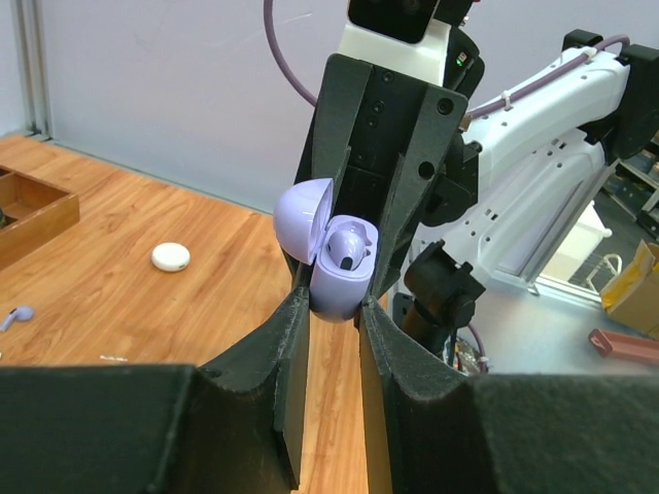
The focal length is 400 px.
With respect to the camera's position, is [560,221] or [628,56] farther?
[560,221]

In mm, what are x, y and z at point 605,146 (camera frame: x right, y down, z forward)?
(285, -110, 419)

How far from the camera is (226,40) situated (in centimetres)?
67.7

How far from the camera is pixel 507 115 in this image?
13.87 inches

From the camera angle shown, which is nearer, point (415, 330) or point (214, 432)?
point (214, 432)

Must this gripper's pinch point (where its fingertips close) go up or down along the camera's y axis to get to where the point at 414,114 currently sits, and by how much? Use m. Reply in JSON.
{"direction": "up", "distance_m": 0.087}

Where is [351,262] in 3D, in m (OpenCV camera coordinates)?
(0.005, 0.004, 0.131)

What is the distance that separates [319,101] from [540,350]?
1.990 ft

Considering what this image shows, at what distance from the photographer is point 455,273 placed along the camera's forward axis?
464 millimetres

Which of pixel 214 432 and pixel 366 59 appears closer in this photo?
pixel 214 432

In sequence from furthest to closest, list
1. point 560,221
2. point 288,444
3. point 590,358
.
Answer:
point 560,221
point 590,358
point 288,444

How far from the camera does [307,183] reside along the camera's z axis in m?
0.14

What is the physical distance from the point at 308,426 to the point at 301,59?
1.873 feet

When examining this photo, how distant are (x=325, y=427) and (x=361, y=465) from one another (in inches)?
2.02

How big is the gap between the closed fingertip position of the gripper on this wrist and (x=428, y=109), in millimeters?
105

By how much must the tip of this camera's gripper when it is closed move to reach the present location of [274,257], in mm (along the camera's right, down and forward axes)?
(-96, -7, 488)

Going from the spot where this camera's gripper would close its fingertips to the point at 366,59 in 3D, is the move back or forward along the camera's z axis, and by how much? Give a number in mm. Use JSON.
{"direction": "forward", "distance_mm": 57}

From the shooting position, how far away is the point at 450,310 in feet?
1.54

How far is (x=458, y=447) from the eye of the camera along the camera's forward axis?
3.5 centimetres

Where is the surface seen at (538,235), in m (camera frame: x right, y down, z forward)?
(0.390, -0.030, 0.772)

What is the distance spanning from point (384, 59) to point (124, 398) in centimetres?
21.0

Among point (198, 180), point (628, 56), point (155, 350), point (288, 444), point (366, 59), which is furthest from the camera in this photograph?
point (198, 180)

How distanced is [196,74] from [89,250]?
1.221 ft

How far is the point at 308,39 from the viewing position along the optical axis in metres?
0.66

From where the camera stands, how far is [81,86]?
2.465ft

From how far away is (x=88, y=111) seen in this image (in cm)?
77.6

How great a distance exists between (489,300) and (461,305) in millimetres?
292
